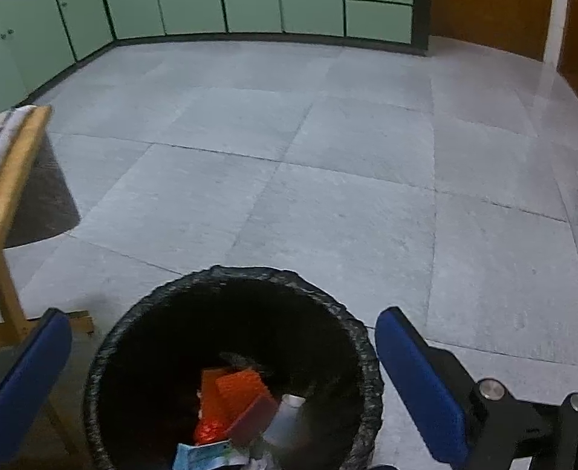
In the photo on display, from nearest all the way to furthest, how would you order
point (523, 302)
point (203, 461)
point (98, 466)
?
point (98, 466), point (203, 461), point (523, 302)

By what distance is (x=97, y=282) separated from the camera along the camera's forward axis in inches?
32.77

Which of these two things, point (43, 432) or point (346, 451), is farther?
point (43, 432)

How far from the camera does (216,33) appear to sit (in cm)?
200.5

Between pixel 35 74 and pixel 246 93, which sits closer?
pixel 246 93

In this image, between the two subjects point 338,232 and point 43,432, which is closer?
point 43,432

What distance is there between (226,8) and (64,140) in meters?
1.241

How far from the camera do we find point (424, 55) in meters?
1.770

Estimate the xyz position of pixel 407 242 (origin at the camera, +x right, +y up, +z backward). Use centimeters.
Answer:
(29.7, -2.1, -89.6)

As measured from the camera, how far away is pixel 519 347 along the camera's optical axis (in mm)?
676

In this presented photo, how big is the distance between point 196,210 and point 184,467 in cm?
70.8

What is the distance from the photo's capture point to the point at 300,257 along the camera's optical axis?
876 mm

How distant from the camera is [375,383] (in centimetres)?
37.3

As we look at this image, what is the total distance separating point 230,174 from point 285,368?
70.4 cm

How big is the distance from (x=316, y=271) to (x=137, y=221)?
0.517 m

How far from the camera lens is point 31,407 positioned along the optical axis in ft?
0.235

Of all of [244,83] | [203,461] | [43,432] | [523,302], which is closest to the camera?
[203,461]

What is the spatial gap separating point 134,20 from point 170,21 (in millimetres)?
305

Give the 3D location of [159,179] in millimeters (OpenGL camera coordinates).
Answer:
(-405, 174, -1105)

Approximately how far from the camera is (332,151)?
1167 mm

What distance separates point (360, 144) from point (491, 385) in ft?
3.853

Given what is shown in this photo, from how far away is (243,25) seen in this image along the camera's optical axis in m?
1.926

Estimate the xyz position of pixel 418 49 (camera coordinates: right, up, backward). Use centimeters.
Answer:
(73.5, 96.8, -173.7)
